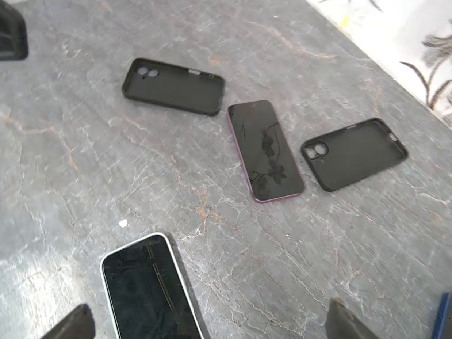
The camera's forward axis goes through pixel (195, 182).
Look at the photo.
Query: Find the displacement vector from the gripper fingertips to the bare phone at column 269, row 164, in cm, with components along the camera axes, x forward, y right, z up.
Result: (23.5, 8.4, 6.7)
